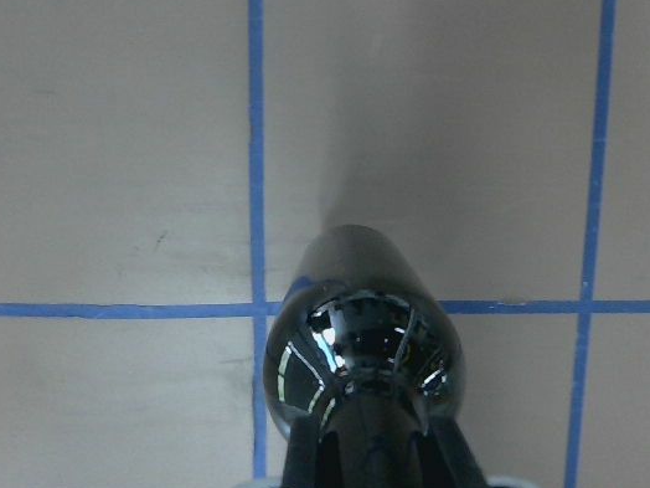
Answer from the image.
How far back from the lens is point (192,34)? About 39.0 centimeters.
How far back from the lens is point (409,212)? About 41.1 centimeters.
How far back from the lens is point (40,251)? About 41.3 centimeters.
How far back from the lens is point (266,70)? About 39.5 centimeters.
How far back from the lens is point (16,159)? About 40.3 centimeters.
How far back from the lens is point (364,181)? About 40.7 centimeters.
